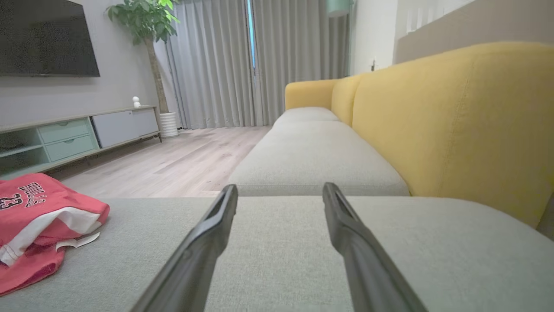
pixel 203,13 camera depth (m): 3.24
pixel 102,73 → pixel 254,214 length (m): 3.05
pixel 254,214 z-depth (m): 0.39
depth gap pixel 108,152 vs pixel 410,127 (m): 1.93
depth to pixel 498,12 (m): 0.66
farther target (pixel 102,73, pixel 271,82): pixel 271,82
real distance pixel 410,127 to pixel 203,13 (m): 3.82
